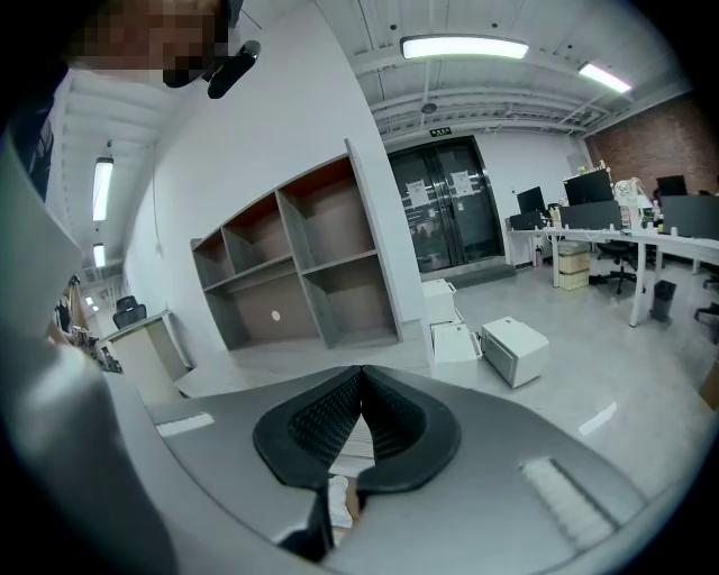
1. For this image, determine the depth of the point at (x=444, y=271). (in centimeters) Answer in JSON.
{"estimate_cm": 294}
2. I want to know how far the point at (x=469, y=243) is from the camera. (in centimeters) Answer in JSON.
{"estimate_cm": 279}
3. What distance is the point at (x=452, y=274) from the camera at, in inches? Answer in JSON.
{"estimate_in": 115}
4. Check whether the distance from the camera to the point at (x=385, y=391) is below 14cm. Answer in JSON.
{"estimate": true}
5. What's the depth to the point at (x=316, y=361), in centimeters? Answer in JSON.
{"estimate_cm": 49}
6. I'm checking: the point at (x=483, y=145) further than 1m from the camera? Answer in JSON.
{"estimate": true}
